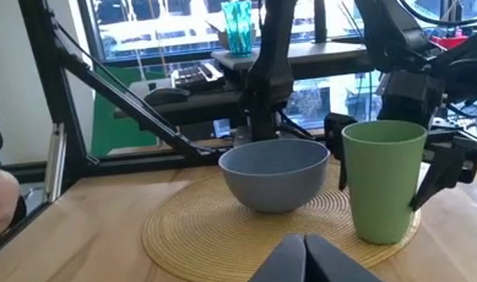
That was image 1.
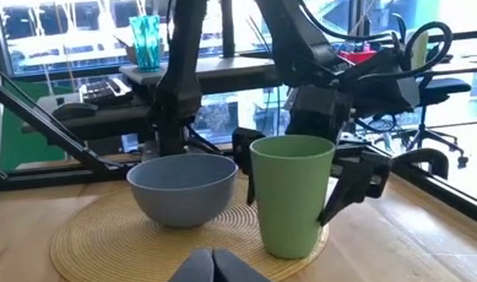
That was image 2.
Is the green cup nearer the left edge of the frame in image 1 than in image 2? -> No.
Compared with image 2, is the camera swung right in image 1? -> No.
